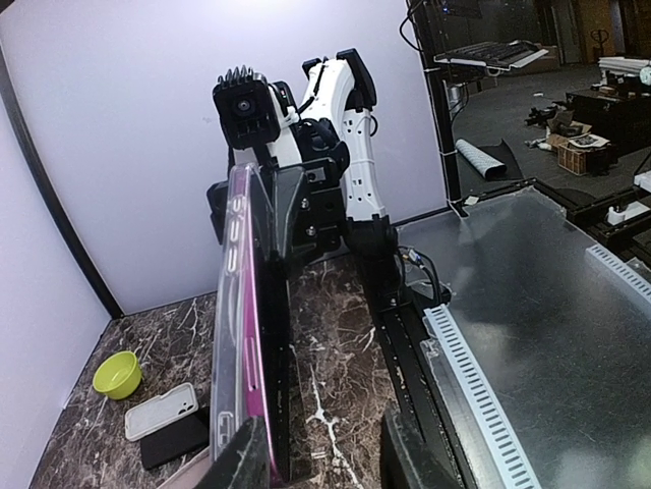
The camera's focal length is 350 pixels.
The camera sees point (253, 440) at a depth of 8 centimeters.
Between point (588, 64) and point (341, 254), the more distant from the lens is point (588, 64).
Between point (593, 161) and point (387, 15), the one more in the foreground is point (387, 15).
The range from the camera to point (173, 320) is 79 centimeters.
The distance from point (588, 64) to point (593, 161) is 375 centimeters.
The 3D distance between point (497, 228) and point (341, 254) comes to 37 centimeters.
